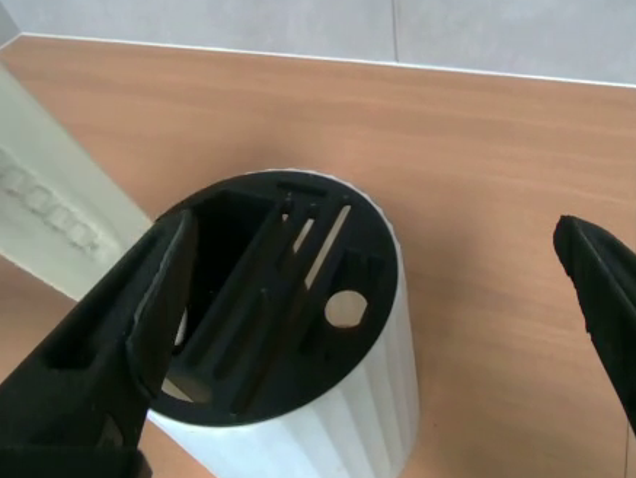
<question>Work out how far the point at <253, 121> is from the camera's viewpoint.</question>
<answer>It's 69.8 centimeters away.</answer>
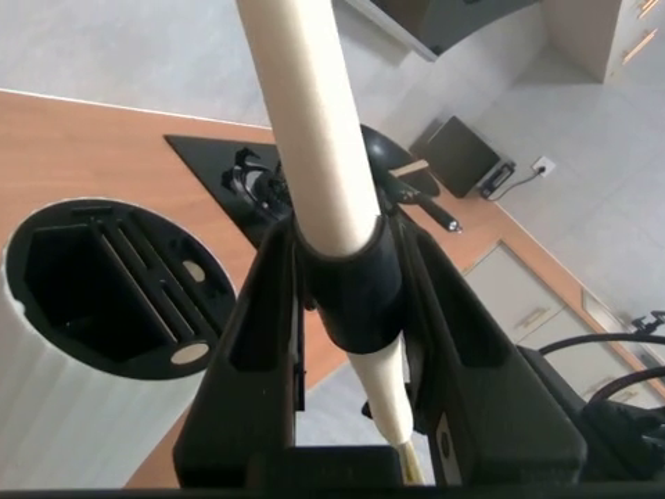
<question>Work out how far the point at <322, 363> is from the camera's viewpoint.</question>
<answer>It's 57.8 centimeters away.</answer>
